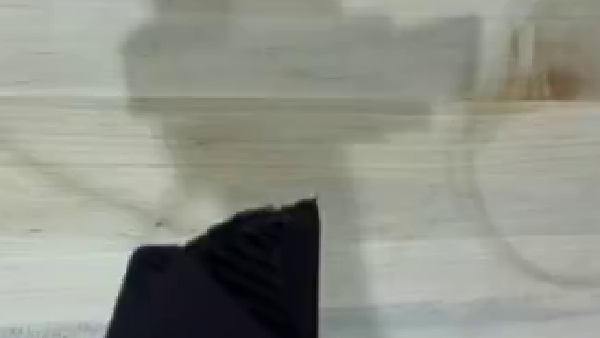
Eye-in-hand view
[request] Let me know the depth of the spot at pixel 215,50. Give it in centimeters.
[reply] 36.4
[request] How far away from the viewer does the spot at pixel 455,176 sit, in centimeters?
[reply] 41.4
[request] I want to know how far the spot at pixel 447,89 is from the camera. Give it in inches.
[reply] 15.5
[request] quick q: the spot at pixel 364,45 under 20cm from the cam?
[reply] No
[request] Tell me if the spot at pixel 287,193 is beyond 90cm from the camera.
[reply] No
